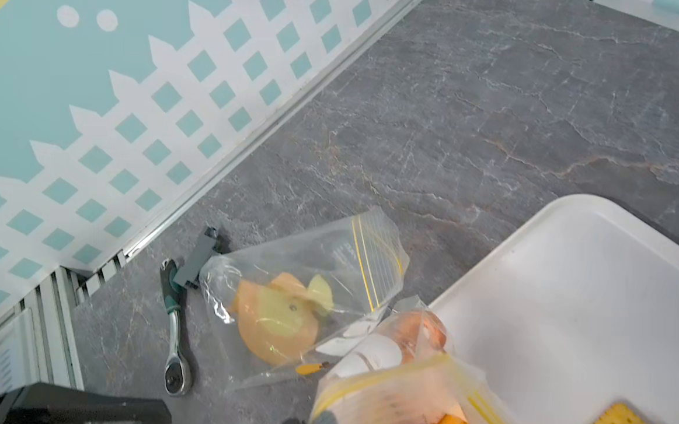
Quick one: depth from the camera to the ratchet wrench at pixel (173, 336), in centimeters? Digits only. 41
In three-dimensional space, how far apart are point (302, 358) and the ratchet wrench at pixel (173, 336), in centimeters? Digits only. 18
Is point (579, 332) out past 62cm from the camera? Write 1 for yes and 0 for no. 0
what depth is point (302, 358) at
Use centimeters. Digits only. 32
